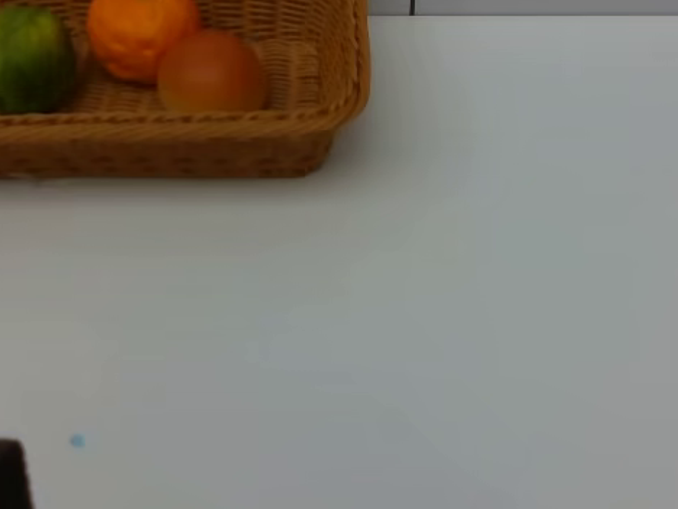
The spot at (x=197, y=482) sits 40.4 cm from the camera.
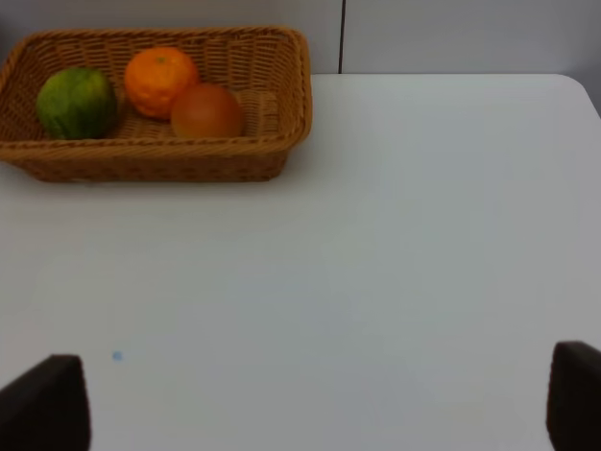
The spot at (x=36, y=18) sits 60.7 cm from the camera.
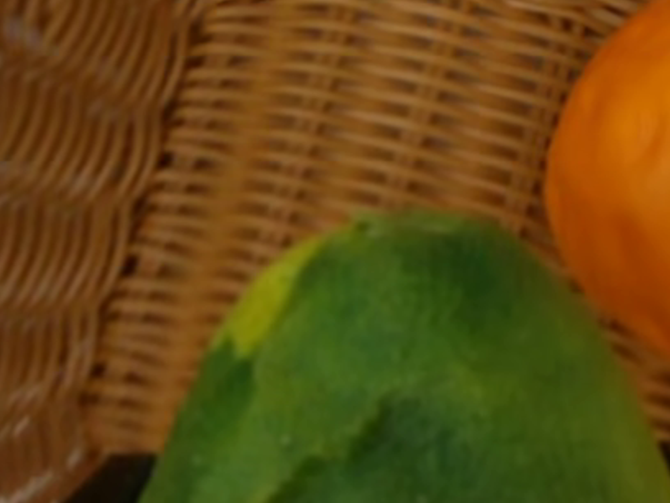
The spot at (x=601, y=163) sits 17.6 cm from the camera.
